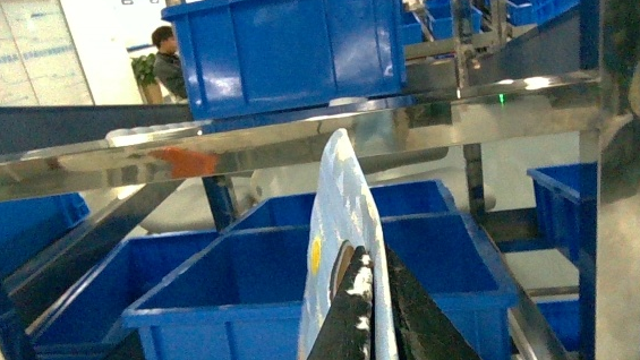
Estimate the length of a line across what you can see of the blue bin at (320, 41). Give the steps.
Physical size ~ 33.6 cm
Opposite edges: (182, 66), (400, 27)
Size in pixels = sqrt((400 - 182)**2 + (66 - 27)**2) = 221 px
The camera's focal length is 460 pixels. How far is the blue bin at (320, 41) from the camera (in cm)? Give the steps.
Distance from the camera = focal length * physical size / size in pixels = 460 * 33.6 / 221 = 69.9 cm
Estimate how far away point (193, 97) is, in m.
0.717
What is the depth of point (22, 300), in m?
0.607
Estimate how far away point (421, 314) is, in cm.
7.5
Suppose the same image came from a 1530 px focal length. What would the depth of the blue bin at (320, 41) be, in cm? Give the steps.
Distance from the camera = focal length * physical size / size in pixels = 1530 * 33.6 / 221 = 232.6 cm
